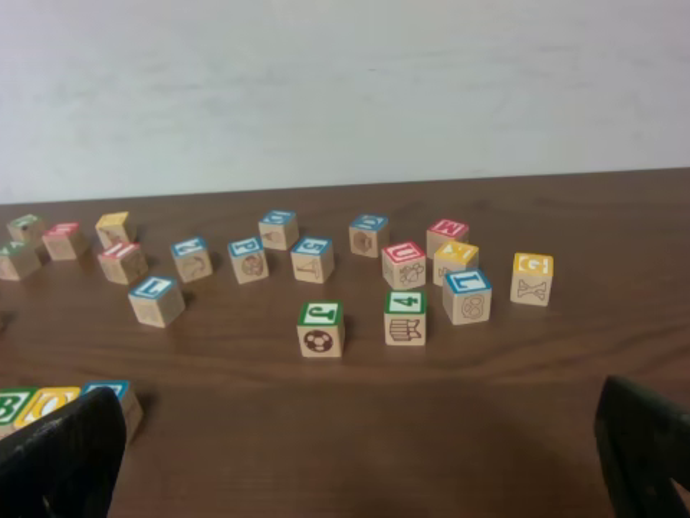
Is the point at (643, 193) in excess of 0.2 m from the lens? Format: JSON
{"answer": true}
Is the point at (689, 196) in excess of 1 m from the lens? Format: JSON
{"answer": false}
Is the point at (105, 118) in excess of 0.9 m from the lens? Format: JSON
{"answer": false}
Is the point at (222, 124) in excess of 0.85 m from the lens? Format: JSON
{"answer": false}
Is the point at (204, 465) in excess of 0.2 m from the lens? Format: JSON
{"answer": true}
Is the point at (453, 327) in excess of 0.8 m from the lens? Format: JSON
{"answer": false}
